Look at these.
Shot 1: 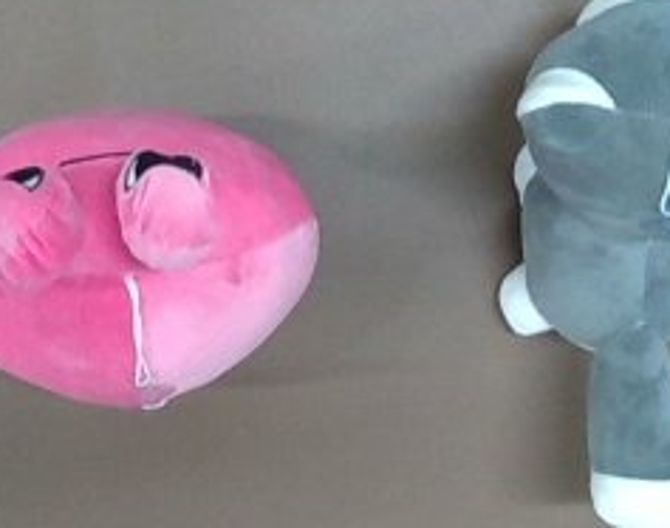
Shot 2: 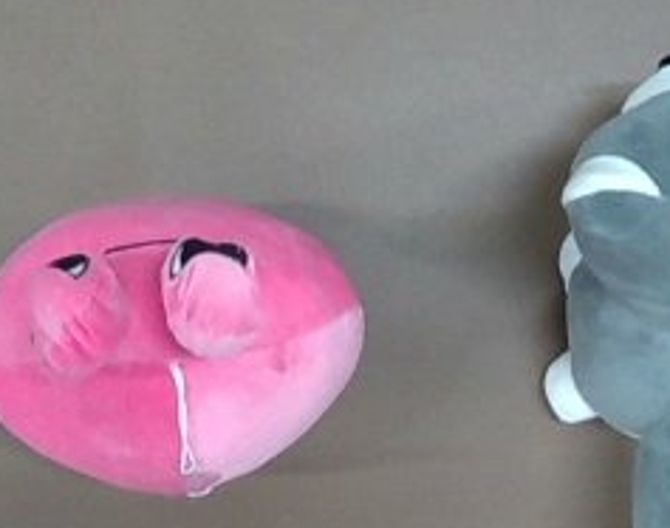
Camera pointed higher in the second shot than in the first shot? yes
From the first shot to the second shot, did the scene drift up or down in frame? down
